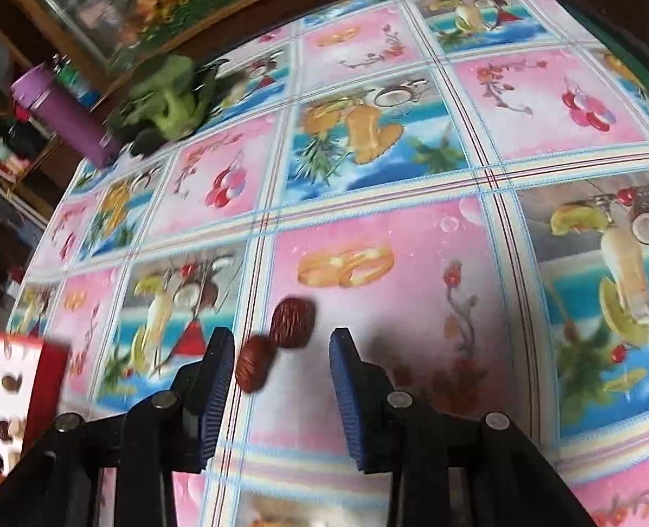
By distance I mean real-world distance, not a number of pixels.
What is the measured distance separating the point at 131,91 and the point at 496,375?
0.387 m

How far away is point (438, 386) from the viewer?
0.416 feet

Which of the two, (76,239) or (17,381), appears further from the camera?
(76,239)

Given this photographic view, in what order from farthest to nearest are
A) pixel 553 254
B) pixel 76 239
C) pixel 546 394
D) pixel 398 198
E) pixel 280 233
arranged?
pixel 76 239 → pixel 280 233 → pixel 398 198 → pixel 553 254 → pixel 546 394

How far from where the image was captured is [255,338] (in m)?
0.165

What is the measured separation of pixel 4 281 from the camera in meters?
2.523

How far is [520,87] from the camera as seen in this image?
187 mm

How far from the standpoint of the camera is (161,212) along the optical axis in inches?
10.78

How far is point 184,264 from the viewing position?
22.3 centimetres

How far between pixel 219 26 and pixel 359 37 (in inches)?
35.10

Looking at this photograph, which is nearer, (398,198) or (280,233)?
(398,198)

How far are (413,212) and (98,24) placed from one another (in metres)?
1.462

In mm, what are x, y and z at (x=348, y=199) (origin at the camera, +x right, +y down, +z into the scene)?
(14, -38, 195)

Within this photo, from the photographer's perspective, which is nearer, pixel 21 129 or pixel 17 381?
pixel 17 381

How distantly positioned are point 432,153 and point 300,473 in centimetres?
18.6

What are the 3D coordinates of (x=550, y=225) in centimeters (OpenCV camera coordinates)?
(11.4, -1.7, 13.8)

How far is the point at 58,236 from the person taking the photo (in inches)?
14.56

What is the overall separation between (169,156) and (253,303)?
9.49 inches

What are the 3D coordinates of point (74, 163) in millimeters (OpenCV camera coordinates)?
(-1145, -460, 1176)

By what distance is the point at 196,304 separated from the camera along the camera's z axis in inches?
7.86

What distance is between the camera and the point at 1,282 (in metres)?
2.538

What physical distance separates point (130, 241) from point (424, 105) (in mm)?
277

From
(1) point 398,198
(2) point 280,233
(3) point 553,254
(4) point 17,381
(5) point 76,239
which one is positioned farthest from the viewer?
(5) point 76,239
